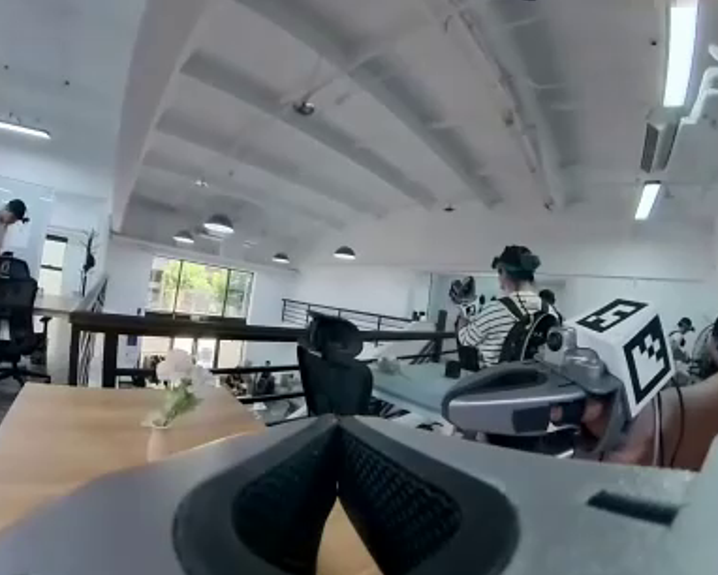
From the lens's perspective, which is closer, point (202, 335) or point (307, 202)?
point (202, 335)

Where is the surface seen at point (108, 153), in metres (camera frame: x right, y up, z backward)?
(-4.323, 2.365, -3.559)

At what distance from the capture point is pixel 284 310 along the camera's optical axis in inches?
256.38

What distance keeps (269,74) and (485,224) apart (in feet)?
15.72

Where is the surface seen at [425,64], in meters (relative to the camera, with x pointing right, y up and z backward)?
(0.746, 2.313, -2.495)

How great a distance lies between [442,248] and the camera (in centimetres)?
599.0

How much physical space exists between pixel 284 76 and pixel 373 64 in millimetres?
1097

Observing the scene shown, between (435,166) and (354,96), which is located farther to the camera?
(435,166)

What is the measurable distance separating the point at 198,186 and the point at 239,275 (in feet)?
7.43

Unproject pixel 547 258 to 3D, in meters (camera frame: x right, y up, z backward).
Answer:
(3.564, 0.528, -4.900)

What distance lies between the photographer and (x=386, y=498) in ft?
0.25

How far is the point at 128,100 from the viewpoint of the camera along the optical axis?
1.10 metres

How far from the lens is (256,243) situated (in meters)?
6.42

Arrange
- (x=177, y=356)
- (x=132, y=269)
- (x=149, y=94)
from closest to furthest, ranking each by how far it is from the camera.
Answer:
1. (x=177, y=356)
2. (x=149, y=94)
3. (x=132, y=269)

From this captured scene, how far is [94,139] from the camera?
329.2 cm

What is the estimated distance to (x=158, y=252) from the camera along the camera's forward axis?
573.2 cm

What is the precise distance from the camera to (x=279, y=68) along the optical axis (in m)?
2.73

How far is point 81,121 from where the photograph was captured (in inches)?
110.71

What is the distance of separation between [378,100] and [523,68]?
61.96 inches

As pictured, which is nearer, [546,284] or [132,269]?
[546,284]

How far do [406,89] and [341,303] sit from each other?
4.55m

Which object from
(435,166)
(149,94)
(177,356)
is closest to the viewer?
(177,356)

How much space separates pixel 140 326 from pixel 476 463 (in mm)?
1317
